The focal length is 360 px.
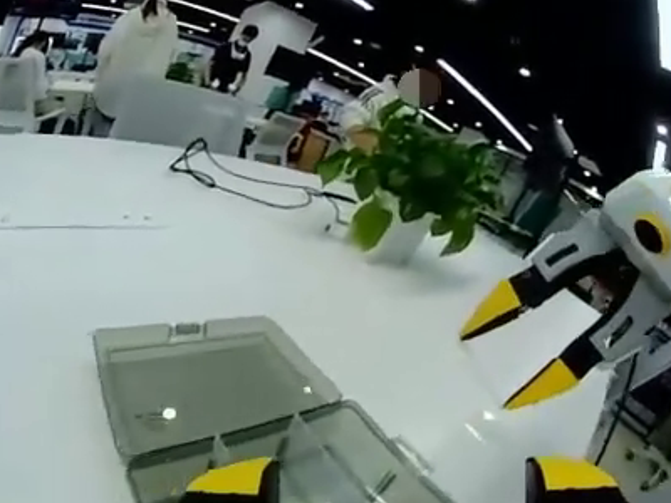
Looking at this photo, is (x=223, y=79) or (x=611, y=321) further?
(x=223, y=79)

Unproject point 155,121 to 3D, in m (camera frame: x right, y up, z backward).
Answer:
(-0.581, 0.424, -0.969)

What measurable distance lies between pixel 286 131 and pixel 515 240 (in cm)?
202.1

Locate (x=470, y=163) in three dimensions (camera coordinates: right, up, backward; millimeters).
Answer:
(243, 171, -613)

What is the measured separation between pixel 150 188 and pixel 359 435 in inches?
22.98

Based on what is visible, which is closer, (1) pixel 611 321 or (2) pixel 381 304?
(1) pixel 611 321

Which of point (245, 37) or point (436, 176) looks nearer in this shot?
point (436, 176)

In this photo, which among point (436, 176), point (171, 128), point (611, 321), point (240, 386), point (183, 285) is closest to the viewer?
point (611, 321)

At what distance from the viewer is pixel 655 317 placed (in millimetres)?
149

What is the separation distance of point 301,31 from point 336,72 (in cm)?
98.9

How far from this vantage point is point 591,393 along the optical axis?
492 millimetres

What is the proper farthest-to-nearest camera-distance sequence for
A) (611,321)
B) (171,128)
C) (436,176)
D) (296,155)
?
(296,155), (171,128), (436,176), (611,321)

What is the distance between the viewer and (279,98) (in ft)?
11.986

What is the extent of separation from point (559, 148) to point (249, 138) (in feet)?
7.594

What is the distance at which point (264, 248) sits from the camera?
0.538 m

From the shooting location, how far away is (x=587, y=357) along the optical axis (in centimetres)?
16.5

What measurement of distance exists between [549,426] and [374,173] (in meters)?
0.504

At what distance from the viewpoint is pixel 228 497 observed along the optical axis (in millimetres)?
76

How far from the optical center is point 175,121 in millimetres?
1016

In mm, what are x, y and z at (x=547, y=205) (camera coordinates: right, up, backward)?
(1159, 297, -1712)

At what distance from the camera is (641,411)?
178.0cm

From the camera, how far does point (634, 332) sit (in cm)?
15.4

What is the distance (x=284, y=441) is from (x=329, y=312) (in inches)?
9.34
